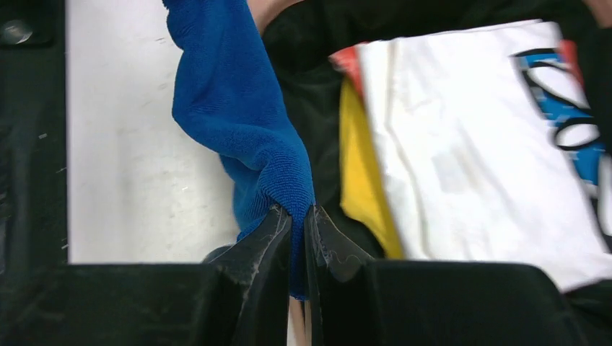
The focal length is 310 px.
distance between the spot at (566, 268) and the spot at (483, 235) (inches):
3
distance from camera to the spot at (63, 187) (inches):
14
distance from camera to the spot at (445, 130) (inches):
12
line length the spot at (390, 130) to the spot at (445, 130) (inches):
2
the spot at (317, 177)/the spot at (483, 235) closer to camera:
spot at (483, 235)
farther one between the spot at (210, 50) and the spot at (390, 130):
spot at (390, 130)
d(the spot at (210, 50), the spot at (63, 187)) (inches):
12
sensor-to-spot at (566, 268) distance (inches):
10
